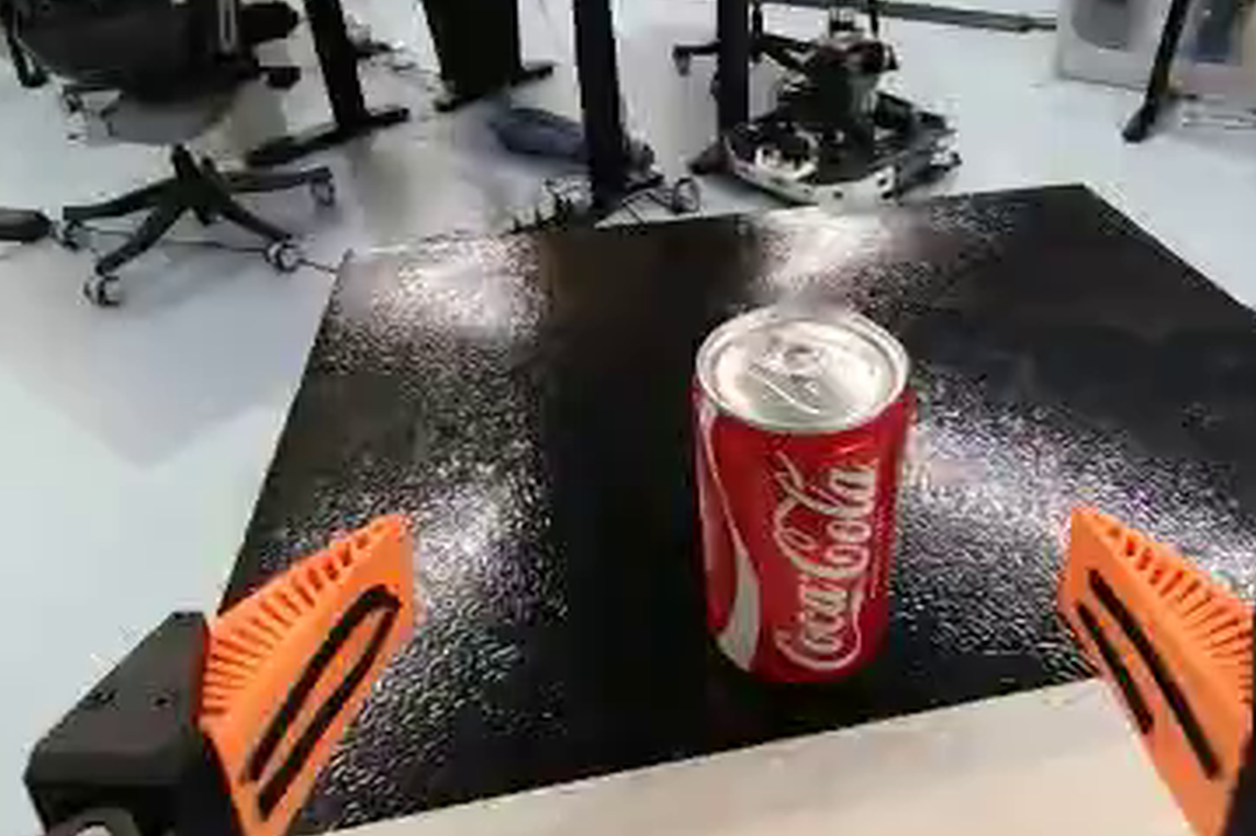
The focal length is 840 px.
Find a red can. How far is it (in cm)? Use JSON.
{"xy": [802, 404], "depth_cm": 20.5}
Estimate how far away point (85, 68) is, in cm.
172.6
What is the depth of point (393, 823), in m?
0.21
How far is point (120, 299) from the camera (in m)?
1.96
